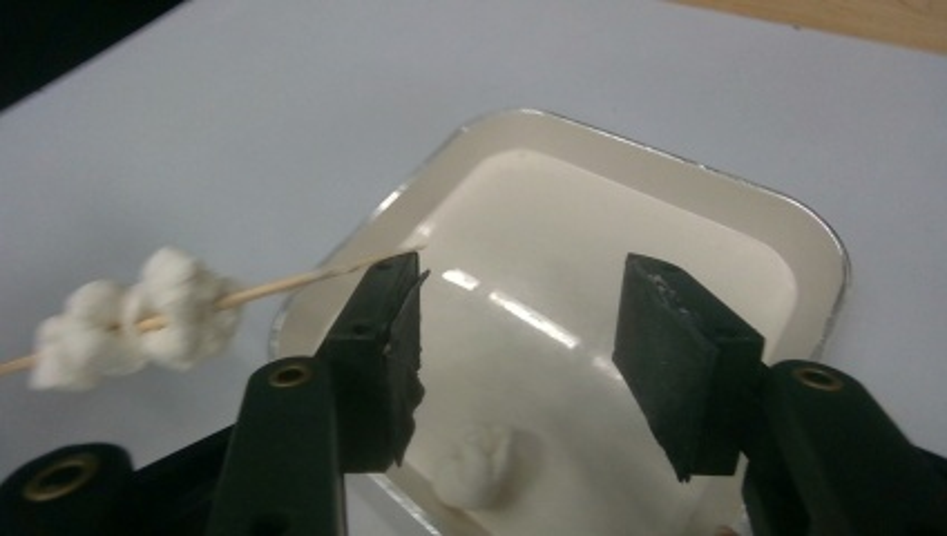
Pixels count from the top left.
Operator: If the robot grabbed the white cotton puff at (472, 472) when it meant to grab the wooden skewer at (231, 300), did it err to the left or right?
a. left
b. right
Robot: b
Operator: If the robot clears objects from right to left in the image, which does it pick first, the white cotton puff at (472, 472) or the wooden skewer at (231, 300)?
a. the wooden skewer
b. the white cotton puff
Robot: b
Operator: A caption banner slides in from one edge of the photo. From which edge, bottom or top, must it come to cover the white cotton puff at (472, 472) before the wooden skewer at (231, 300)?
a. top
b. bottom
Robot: b
